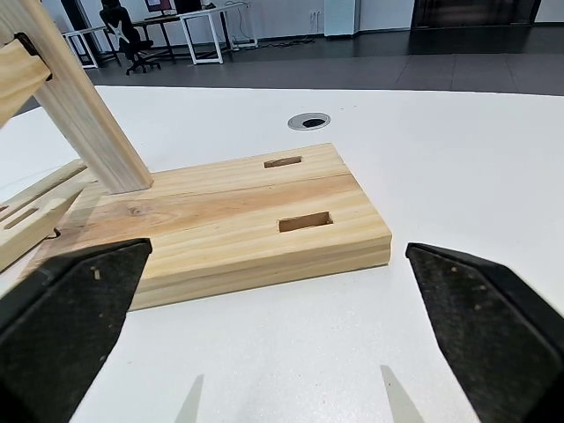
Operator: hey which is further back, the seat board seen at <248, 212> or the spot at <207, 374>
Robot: That's the seat board seen at <248, 212>.
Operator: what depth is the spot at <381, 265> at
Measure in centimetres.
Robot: Roughly 17.8 cm.
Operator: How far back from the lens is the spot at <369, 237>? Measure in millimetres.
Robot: 164 mm or so.
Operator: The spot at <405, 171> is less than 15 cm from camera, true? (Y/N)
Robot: N
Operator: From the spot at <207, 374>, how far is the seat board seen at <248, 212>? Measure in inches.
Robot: I'd say 4.1 in.
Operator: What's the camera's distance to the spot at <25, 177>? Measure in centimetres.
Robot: Maybe 36.1 cm.
